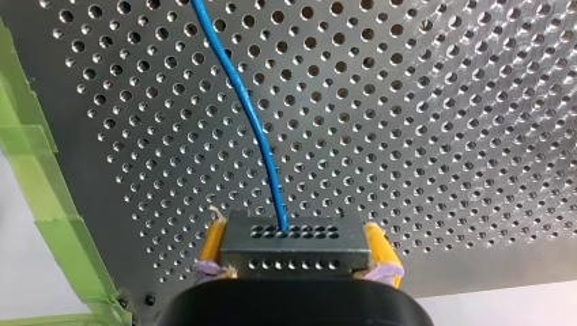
Now determine: pixel <219, 68> or pixel <538, 296>, which is farther from the camera?
Pixel <538, 296>.
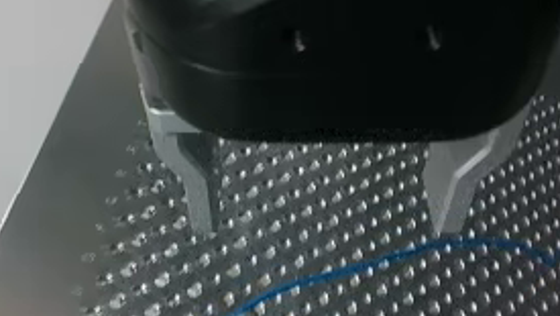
Now determine: pixel <463, 286> or pixel <243, 288>, which is farther from the camera?
Pixel <463, 286>.
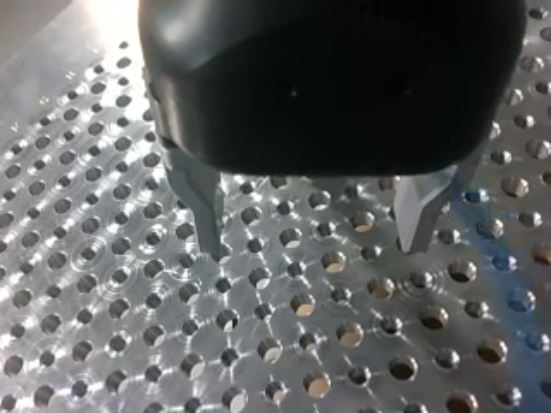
Now determine: pixel <59, 181> or pixel <450, 315>, which is farther from the camera?
Pixel <59, 181>.
